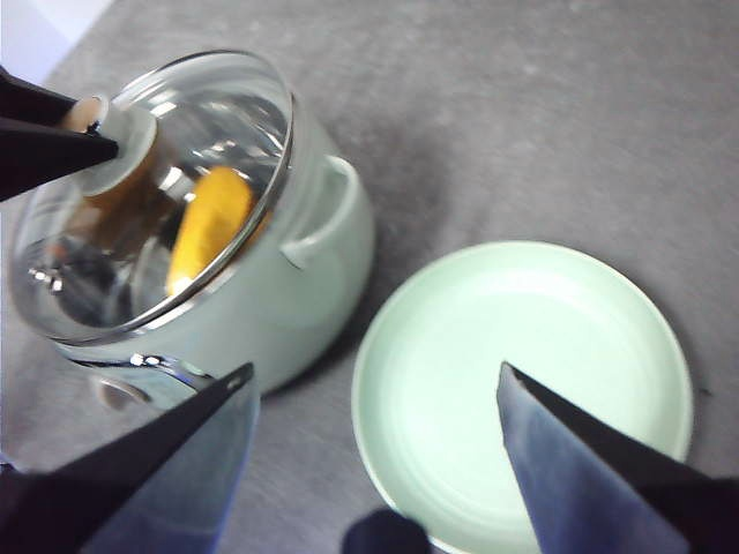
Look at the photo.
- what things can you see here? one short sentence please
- there's a pale green pot with a glass lid, something yellow inside it, a light green plate, and dark gripper parts, all on a grey surface.
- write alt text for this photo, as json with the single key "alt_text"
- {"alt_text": "a gripper holding the knob of a glass lid on a pale green pot, next to a light green plate on a grey surface"}
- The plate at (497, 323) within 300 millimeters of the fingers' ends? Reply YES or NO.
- YES
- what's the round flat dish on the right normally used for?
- serving or eating food
